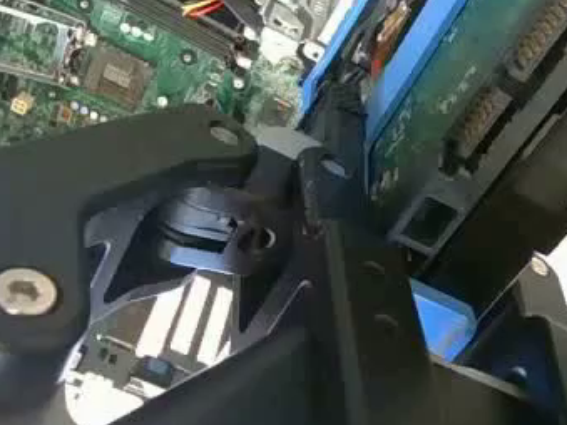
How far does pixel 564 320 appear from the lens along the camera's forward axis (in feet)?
0.358

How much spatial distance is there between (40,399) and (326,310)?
0.106ft

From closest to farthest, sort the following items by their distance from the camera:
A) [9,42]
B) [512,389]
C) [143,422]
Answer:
[143,422]
[512,389]
[9,42]

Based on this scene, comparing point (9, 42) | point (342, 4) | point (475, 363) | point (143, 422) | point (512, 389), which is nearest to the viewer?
point (143, 422)

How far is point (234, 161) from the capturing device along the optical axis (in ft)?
0.347

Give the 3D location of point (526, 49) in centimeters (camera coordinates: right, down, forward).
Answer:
(3.7, -2.5, 9.7)

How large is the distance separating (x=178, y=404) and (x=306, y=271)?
0.031 meters

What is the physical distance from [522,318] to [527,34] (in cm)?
4.5

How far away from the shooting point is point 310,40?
307mm

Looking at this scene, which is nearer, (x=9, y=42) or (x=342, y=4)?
(x=342, y=4)

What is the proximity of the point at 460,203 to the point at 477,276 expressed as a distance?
0.016 meters

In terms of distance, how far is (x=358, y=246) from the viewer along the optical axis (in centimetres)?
9.2

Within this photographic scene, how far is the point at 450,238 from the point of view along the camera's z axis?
0.113 meters

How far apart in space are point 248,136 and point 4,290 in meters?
0.053

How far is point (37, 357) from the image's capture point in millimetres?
65

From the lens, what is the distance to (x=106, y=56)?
18.64 inches

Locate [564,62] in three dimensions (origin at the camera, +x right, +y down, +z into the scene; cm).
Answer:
(4.2, -2.3, 9.5)

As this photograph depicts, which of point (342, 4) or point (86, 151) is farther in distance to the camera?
point (342, 4)

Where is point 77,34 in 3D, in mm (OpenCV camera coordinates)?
(-139, -122, 464)

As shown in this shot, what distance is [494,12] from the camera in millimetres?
108

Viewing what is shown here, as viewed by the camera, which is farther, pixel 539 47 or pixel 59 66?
pixel 59 66

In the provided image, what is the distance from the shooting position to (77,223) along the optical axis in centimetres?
8.0

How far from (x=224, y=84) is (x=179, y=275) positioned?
0.380 m
